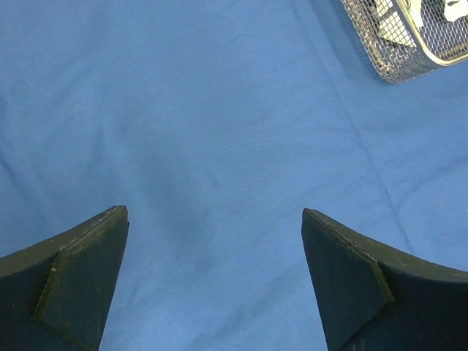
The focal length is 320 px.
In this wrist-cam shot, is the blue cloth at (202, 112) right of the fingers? No.
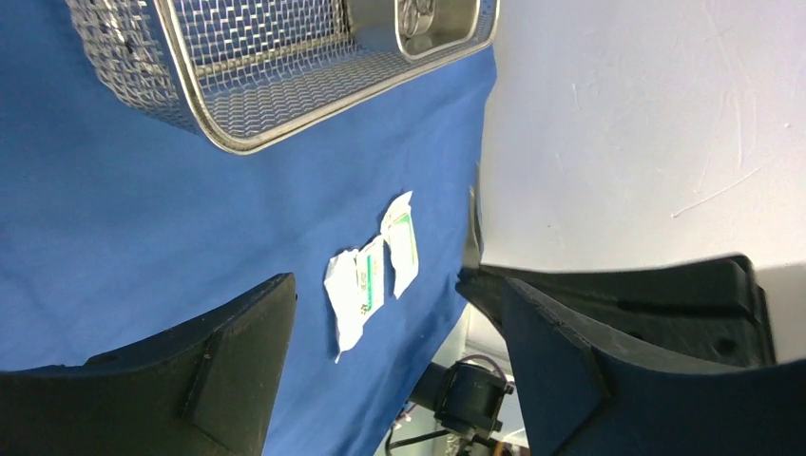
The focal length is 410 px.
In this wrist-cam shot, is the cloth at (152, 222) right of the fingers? No.
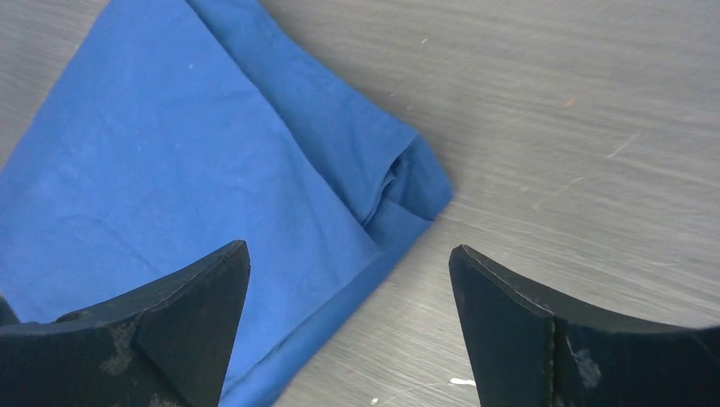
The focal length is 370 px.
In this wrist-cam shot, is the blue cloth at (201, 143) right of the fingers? No.
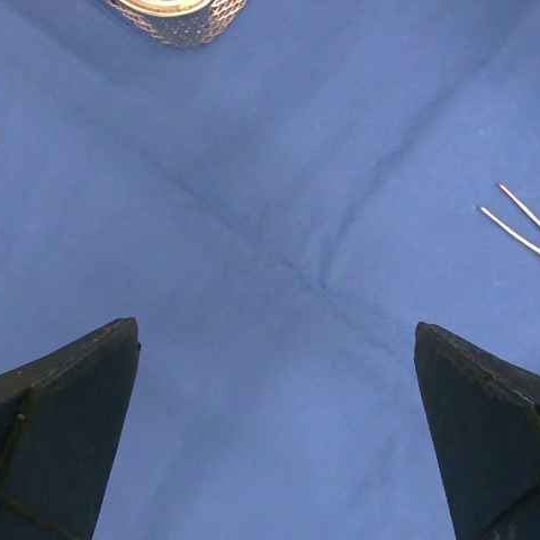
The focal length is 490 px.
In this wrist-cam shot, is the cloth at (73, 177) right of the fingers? No.
